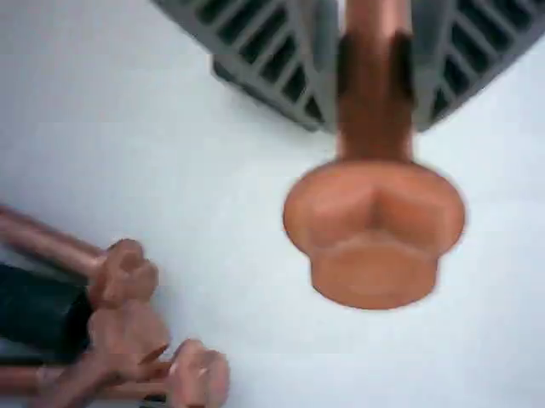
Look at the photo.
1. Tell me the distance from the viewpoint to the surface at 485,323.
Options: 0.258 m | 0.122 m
0.258 m
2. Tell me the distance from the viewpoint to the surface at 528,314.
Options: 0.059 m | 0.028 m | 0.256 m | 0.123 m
0.256 m
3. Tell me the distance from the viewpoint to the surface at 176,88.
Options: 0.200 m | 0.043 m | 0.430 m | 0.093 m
0.200 m
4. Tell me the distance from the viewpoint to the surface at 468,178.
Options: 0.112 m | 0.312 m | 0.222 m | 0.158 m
0.222 m
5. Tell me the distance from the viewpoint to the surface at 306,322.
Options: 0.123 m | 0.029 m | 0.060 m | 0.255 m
0.255 m
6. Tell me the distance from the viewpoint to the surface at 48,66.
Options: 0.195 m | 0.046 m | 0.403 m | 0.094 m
0.195 m
